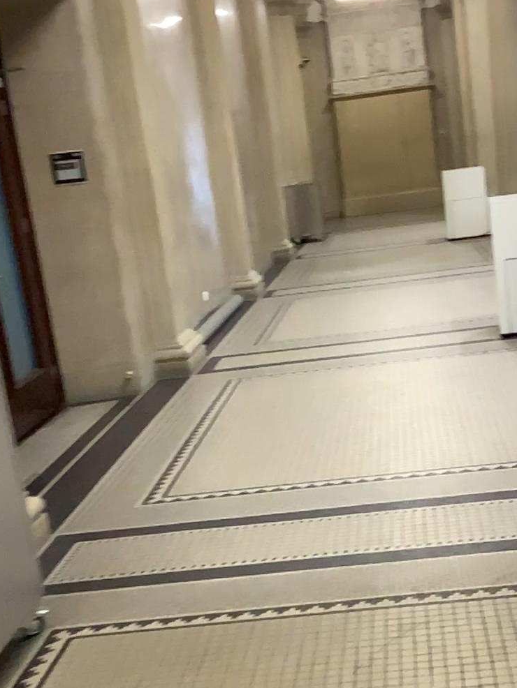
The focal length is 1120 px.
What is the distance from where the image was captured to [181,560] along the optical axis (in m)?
4.35

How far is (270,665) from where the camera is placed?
3.35 metres

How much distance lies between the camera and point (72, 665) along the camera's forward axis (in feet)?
11.7

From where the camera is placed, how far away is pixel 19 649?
3714 millimetres

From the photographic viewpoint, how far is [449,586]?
3724 millimetres

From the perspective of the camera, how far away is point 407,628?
347 cm

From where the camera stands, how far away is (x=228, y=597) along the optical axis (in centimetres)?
392
